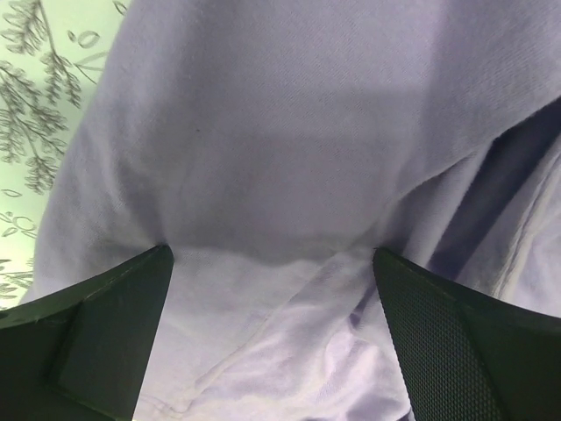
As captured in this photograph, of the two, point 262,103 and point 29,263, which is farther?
point 29,263

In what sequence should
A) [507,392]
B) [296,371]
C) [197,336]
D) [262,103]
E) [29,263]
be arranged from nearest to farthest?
[507,392] < [262,103] < [29,263] < [197,336] < [296,371]

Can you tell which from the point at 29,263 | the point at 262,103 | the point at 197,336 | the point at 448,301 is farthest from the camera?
the point at 197,336

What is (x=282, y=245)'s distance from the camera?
142 millimetres

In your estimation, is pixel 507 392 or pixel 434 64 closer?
pixel 507 392

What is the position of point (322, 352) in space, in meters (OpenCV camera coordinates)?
(0.027, 0.077, 0.192)

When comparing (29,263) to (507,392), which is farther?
(29,263)

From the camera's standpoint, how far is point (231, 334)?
183 millimetres

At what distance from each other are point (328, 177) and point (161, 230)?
2.78 inches

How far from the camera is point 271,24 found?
9.3cm

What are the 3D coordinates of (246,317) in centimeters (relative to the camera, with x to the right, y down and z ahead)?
(-1.4, 5.2, 17.3)

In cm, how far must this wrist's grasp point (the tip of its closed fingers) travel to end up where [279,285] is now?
1.8

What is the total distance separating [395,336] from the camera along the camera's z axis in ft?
0.400

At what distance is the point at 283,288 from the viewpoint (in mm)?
160

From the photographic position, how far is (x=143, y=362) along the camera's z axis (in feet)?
0.395

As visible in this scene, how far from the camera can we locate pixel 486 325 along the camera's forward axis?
70 mm

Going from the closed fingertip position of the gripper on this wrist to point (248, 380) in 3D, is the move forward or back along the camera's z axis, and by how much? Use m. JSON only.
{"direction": "forward", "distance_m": 0.069}

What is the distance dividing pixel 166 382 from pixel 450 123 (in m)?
0.217

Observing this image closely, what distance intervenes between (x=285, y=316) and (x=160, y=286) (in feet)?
0.221

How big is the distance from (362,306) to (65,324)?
129mm

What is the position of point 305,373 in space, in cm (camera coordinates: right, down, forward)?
(1.9, 9.6, 20.7)

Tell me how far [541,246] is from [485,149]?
0.172 ft

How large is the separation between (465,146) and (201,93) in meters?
0.088

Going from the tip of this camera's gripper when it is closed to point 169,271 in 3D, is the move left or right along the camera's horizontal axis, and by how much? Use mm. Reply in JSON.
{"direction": "left", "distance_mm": 43}

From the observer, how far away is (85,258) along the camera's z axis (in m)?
0.149

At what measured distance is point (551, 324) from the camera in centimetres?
6.7

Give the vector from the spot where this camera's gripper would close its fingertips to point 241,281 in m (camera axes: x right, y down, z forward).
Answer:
(-0.013, 0.012, 0.007)
